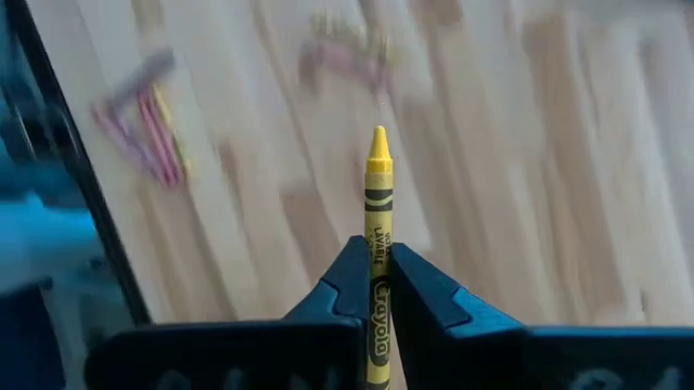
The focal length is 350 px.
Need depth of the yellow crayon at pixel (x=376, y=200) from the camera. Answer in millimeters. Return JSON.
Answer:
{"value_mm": 98}
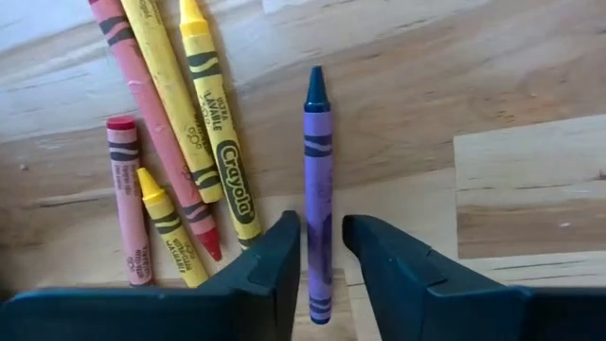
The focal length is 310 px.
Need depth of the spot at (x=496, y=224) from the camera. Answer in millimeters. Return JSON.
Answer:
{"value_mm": 95}
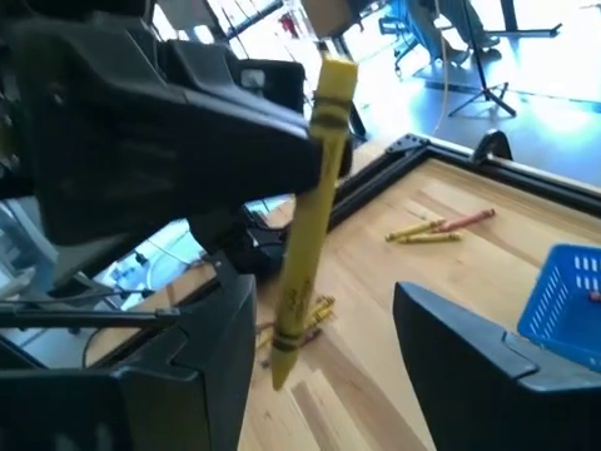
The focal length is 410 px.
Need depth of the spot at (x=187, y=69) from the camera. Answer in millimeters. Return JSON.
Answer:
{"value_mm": 123}
